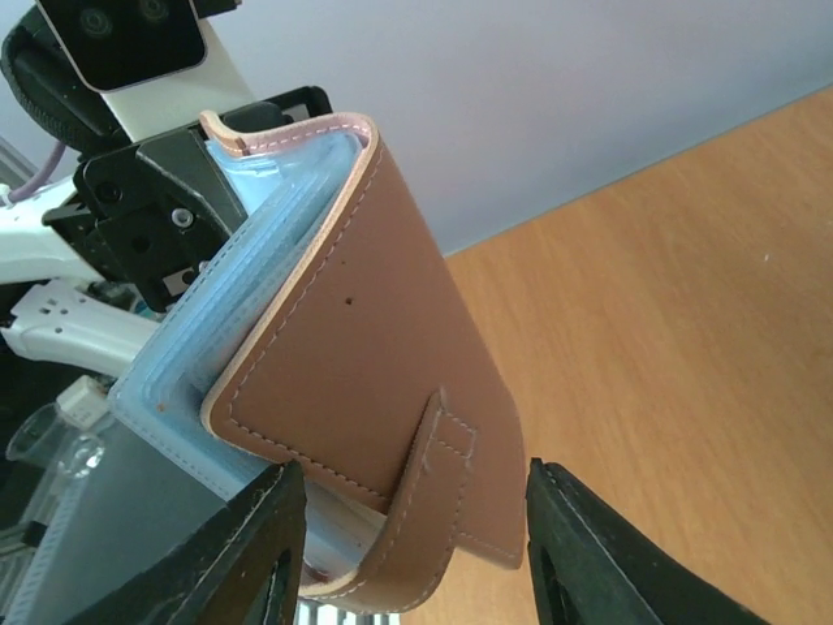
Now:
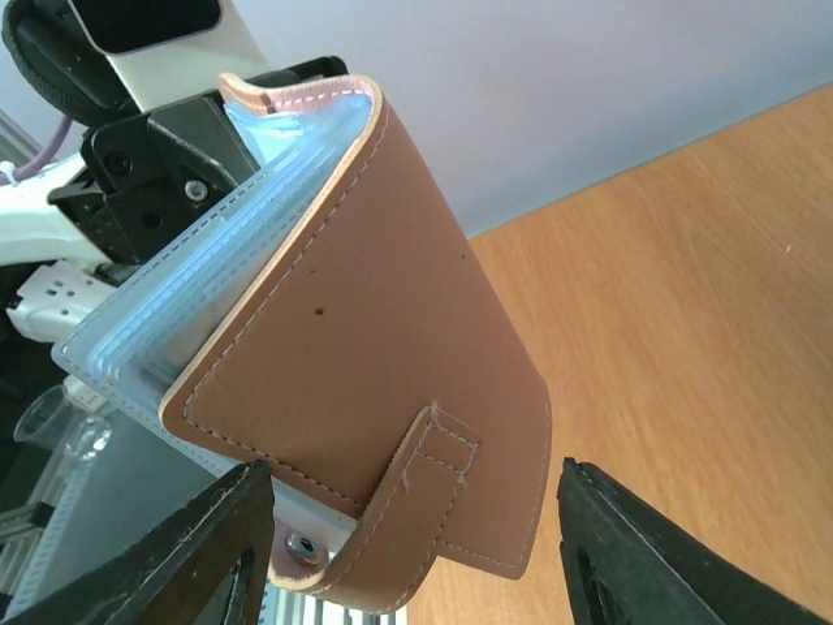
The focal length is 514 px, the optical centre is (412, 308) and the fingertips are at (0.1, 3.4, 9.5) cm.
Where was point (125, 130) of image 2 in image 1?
[115, 161]
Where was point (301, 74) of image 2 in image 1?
[282, 105]
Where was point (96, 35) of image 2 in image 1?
[86, 73]
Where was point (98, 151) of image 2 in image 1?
[89, 181]
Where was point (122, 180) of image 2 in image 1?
[113, 208]
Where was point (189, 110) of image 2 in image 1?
[175, 143]
